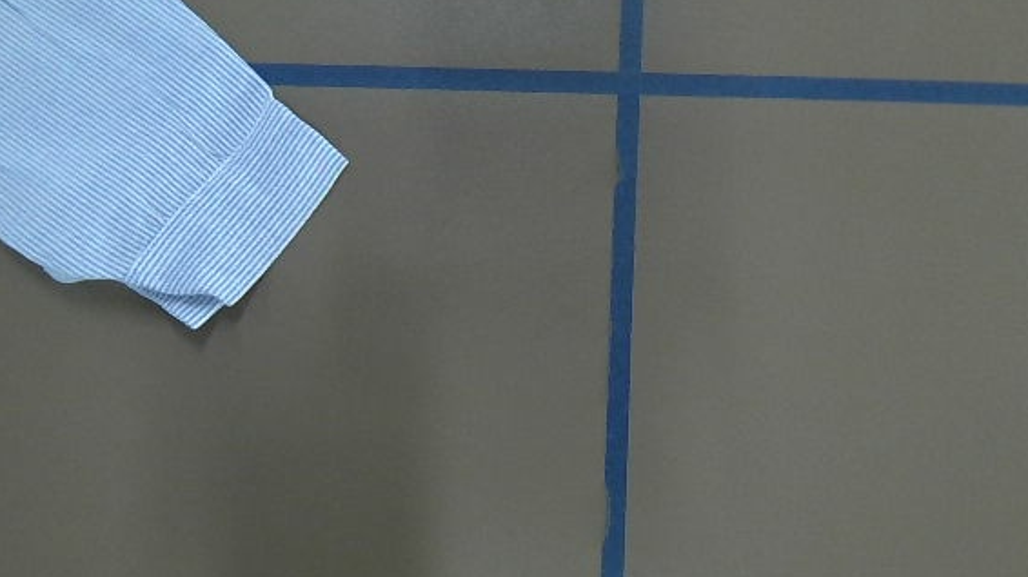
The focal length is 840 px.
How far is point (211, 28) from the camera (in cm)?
38.0
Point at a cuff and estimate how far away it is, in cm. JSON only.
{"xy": [244, 216], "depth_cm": 37.4}
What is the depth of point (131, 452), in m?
0.374
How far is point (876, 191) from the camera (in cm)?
37.0
